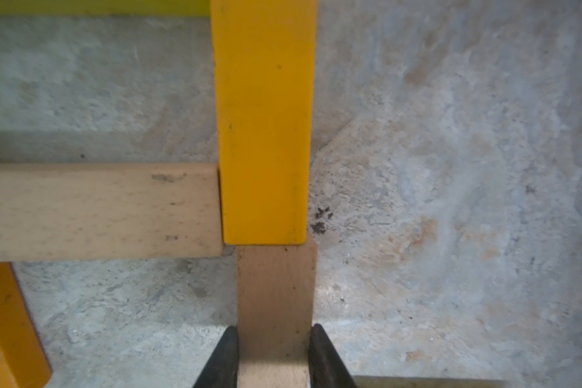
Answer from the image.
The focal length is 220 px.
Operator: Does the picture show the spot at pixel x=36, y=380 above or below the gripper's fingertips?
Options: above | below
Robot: below
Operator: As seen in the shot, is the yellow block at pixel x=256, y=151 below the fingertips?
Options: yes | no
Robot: no
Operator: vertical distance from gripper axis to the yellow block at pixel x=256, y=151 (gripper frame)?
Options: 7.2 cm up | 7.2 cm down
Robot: 7.2 cm up
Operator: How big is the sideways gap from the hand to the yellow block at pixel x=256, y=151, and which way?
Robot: 0.6 cm to the left
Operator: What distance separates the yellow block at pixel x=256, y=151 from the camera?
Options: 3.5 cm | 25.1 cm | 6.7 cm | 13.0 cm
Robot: 6.7 cm
